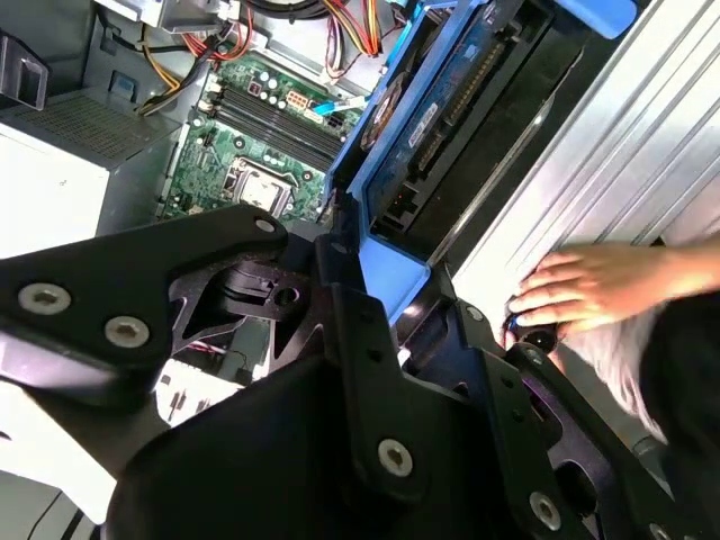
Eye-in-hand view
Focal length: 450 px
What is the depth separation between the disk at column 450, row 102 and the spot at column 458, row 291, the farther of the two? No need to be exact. 42 cm.
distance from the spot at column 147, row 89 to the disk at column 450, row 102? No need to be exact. 40 cm.
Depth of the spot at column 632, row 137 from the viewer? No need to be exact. 46 cm.
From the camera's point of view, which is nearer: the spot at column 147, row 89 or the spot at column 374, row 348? The spot at column 374, row 348.
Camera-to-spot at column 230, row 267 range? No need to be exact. 10 cm.
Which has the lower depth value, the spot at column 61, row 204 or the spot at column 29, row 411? The spot at column 29, row 411.
